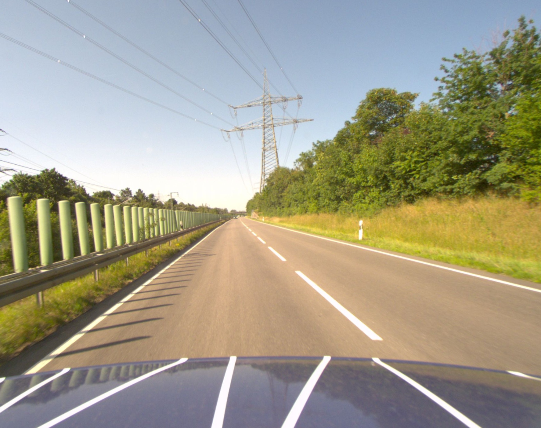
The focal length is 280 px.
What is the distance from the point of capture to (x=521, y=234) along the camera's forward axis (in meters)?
10.6

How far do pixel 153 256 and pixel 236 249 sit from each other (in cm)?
398

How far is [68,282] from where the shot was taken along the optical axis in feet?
15.3

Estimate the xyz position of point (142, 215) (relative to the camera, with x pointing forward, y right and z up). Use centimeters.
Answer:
(972, -477, -6)

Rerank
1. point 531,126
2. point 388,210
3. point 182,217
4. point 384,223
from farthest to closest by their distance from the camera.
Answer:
point 388,210
point 384,223
point 182,217
point 531,126

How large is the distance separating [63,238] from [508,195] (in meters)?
16.2

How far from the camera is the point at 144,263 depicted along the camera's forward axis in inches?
358

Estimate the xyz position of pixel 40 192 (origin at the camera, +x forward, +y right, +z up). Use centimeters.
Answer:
(4913, -4548, 419)

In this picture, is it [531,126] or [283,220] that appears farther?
[283,220]

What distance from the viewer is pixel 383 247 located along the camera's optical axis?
42.1 feet

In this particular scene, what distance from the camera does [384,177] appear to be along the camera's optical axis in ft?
65.9

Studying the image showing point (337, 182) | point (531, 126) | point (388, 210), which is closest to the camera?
point (531, 126)

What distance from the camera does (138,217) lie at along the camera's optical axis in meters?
9.31

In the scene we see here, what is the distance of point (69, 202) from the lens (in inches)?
2353

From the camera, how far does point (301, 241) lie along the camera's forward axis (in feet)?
54.9

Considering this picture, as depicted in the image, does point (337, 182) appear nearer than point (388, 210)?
No

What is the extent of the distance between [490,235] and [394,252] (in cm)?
324

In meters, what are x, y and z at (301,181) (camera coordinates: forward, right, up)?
(45.68, 4.55, 5.09)

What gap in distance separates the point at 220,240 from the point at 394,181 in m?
12.5

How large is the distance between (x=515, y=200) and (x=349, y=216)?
12.5m

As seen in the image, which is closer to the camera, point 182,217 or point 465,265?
point 465,265

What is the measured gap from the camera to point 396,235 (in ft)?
49.8

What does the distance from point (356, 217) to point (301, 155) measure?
76.2ft
